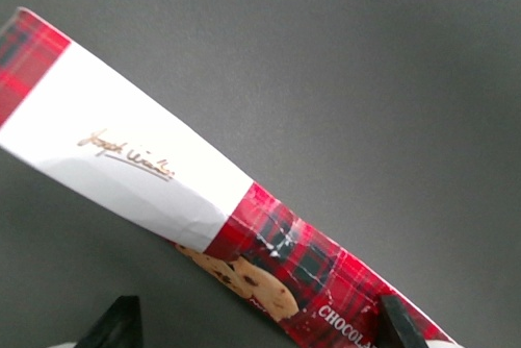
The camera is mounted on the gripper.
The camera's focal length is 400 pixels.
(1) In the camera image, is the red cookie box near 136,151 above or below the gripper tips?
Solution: The red cookie box near 136,151 appears above the gripper tips in the camera image.
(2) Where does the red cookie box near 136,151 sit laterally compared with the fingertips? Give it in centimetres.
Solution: It's 3.2 centimetres to the left.
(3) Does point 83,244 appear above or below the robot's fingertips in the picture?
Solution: Point 83,244 appears above the robot's fingertips in the picture.
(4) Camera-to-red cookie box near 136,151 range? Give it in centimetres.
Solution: That's 12.0 centimetres.
